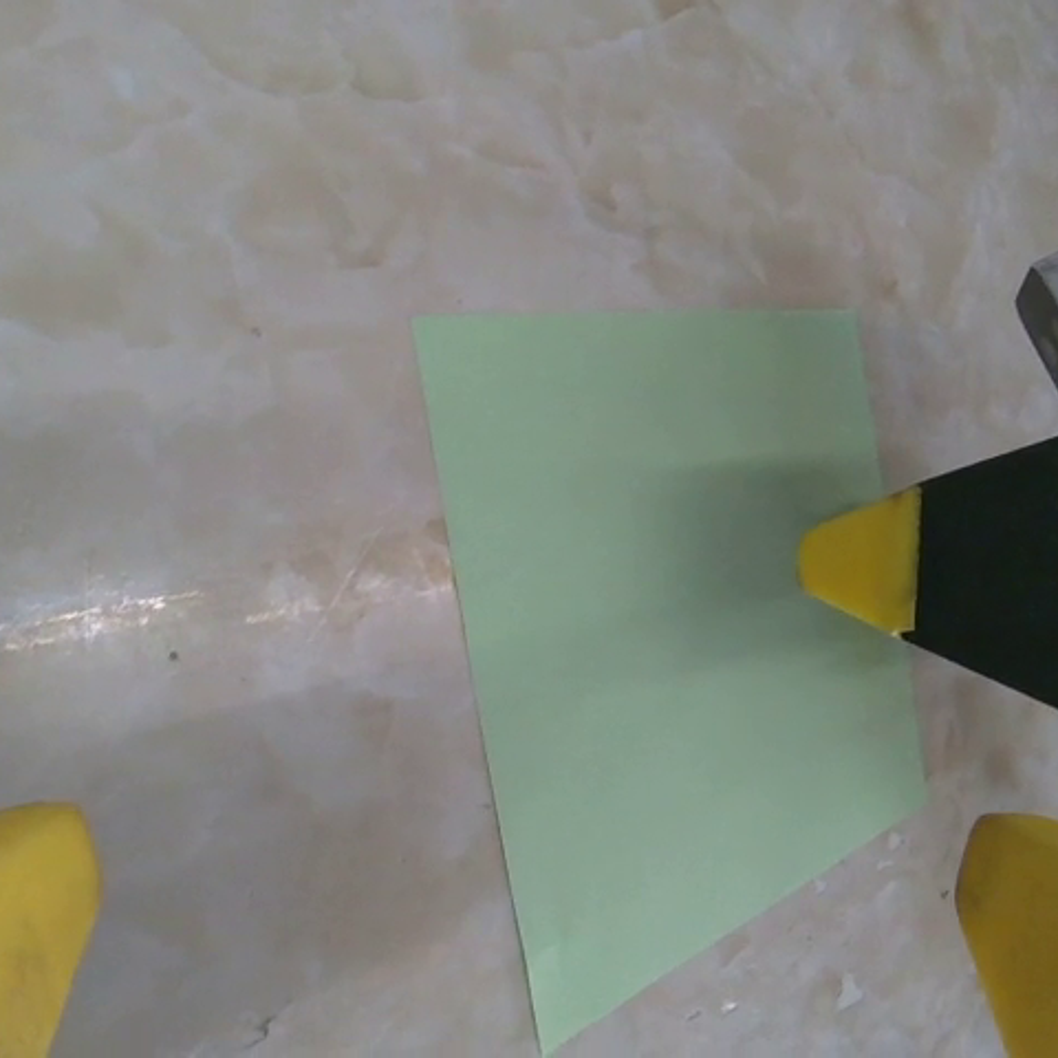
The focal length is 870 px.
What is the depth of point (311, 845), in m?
0.196
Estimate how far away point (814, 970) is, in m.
0.295
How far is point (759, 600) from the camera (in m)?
0.290
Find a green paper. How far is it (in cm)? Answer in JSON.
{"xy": [699, 732], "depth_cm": 27.0}
